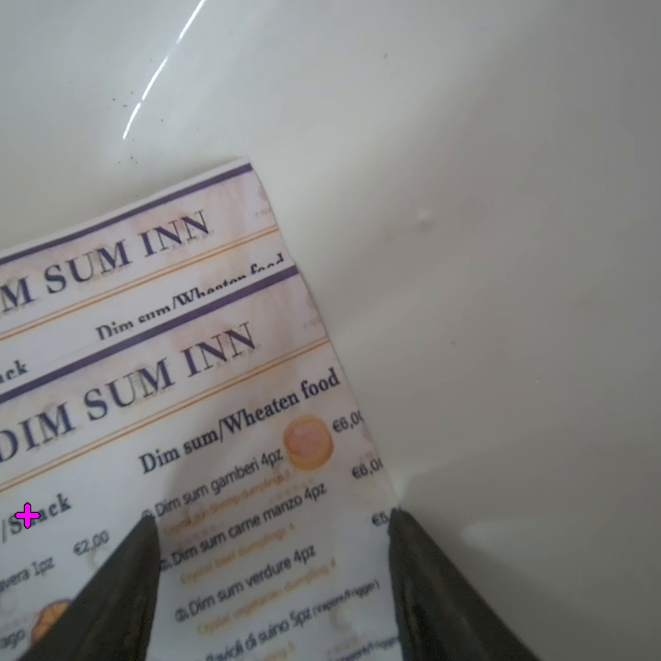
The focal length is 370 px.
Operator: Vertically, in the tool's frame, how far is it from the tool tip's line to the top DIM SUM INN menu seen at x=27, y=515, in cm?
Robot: 0.2 cm up
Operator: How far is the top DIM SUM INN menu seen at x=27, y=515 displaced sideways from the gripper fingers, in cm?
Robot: 6.7 cm left
